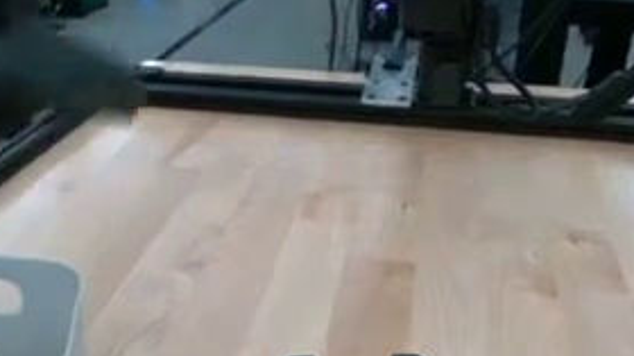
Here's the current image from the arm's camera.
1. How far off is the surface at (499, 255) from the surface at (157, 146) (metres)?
0.352 metres
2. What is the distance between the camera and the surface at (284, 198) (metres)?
0.618 metres
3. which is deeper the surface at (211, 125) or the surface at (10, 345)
the surface at (211, 125)
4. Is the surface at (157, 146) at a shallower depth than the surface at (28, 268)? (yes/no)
no
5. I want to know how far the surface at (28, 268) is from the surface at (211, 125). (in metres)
0.447 metres
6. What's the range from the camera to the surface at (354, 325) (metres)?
0.451 metres
